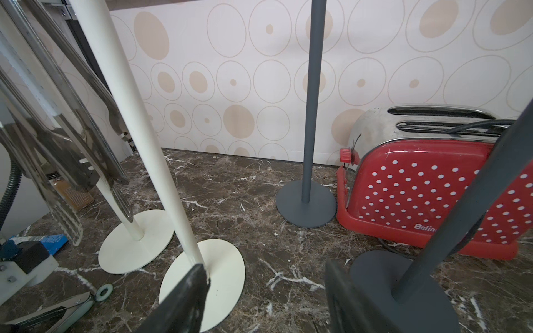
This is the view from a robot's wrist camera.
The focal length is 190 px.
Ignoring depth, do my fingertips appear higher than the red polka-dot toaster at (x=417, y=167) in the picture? no
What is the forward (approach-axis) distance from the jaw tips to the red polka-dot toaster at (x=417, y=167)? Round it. 18 cm
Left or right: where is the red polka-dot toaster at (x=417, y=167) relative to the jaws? right
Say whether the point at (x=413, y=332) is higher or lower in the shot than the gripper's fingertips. lower
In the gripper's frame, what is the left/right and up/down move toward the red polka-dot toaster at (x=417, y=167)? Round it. 21 cm right / 3 cm down
